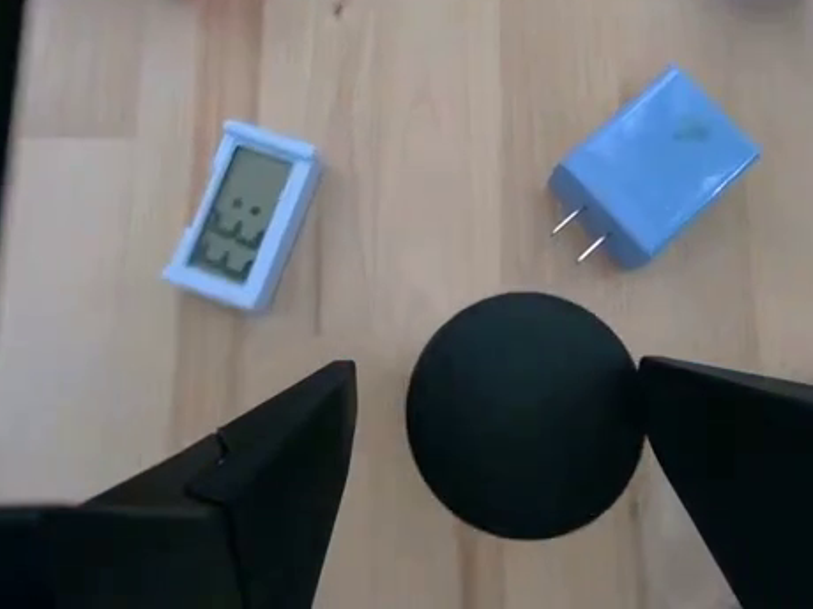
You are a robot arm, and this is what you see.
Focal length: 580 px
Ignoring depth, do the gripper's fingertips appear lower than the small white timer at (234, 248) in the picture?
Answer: Yes.
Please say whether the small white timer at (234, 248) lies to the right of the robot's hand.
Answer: No
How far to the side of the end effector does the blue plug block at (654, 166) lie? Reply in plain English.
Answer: It comes to 0.057 meters right.
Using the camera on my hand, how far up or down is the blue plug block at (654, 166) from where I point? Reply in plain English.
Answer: 0.027 meters up in the tool frame.
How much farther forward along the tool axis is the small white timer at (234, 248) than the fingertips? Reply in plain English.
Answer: Looks like 0.096 meters.
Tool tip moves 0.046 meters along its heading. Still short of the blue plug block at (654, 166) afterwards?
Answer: Yes
